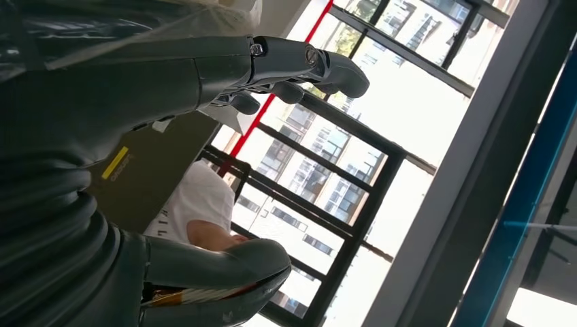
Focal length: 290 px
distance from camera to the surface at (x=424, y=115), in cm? The camera is 244.7 centimetres from the surface at (x=424, y=115).
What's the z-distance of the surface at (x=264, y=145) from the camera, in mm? About 2386 millimetres.
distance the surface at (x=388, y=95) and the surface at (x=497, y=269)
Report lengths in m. roughly 1.544 metres
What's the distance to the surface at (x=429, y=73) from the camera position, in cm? Approximately 250.5 centimetres.
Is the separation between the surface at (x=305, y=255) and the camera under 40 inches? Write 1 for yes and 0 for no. 0
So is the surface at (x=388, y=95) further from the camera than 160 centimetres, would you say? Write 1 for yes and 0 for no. 1
